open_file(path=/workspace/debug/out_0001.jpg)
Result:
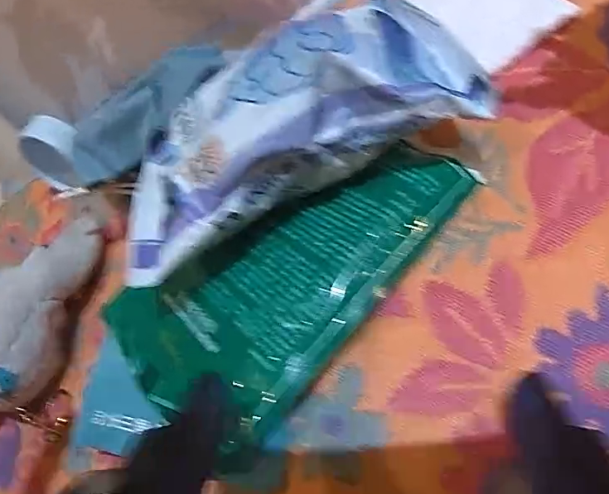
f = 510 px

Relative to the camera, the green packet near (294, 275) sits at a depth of 16.3 cm.
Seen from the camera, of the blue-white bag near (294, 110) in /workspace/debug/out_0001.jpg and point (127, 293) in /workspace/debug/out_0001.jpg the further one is point (127, 293) in /workspace/debug/out_0001.jpg.
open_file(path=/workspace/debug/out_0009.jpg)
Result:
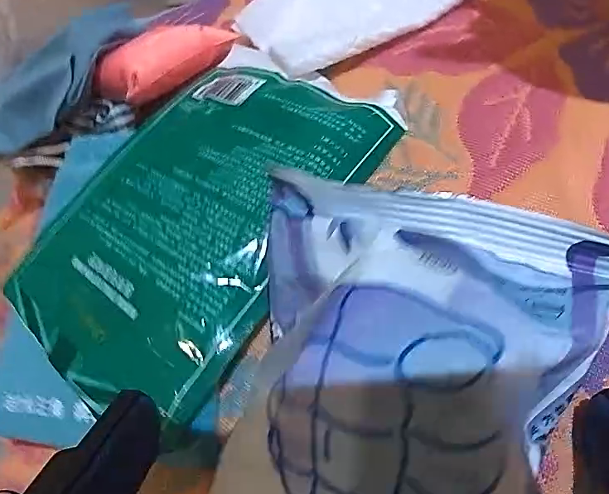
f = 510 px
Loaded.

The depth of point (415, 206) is 11.4 cm.
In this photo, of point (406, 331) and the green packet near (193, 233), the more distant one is the green packet near (193, 233).
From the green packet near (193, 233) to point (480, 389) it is 9.6 cm.
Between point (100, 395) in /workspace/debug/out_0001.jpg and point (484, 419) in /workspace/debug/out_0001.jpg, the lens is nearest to point (484, 419) in /workspace/debug/out_0001.jpg.
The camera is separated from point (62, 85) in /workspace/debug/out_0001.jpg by 49.0 cm.
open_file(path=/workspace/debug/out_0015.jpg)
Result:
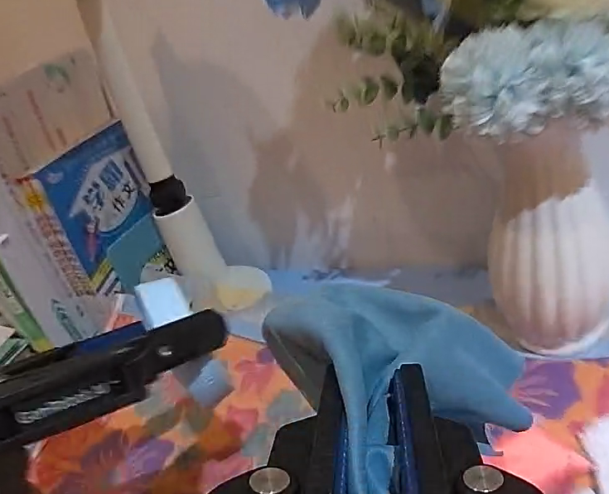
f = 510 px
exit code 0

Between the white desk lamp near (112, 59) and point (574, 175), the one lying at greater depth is the white desk lamp near (112, 59).
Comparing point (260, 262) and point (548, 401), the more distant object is point (260, 262).
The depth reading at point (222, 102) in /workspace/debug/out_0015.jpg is 47.7 cm.
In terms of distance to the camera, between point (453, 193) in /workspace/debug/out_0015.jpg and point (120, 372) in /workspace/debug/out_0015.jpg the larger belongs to point (453, 193) in /workspace/debug/out_0015.jpg.
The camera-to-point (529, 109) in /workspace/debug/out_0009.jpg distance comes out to 15.0 cm.
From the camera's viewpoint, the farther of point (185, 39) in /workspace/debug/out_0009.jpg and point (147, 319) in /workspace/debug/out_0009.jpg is point (185, 39) in /workspace/debug/out_0009.jpg.
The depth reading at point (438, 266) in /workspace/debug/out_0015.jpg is 46.7 cm.
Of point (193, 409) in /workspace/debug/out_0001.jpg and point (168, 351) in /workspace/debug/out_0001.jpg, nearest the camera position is point (193, 409) in /workspace/debug/out_0001.jpg.
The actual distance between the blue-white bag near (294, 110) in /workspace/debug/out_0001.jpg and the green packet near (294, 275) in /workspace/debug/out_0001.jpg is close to 5.2 cm.
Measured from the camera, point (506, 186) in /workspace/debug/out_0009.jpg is 14.0 cm away.
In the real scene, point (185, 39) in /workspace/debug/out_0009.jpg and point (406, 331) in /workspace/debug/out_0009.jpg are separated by 17.9 cm, point to point.
